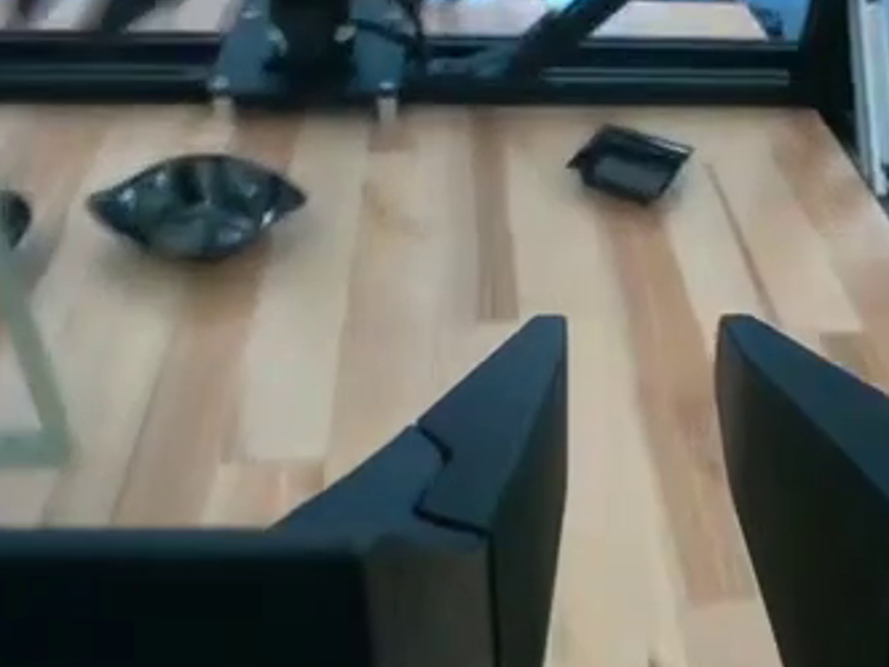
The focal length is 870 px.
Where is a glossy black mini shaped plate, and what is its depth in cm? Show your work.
Pixel: (196, 210)
Edge pixels: (89, 208), (298, 208)
Size in pixels = 298 - 89 = 209 px
Physical size ≈ 10.6 cm
Distance from the camera = focal length * physical size / size in pixels = 870 * 10.6 / 209 = 44.1 cm
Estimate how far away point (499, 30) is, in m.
0.69
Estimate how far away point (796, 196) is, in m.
0.55
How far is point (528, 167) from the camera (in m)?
0.55
